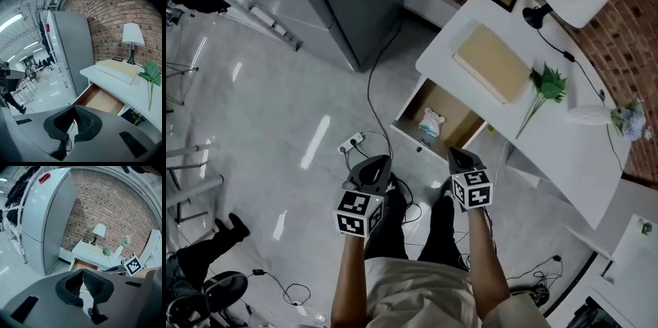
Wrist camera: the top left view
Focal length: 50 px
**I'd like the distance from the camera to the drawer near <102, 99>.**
39.0 centimetres.

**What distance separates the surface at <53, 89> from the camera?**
139.4 centimetres.

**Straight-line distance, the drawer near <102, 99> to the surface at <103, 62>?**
29.7 centimetres.

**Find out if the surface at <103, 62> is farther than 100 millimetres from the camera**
Yep.

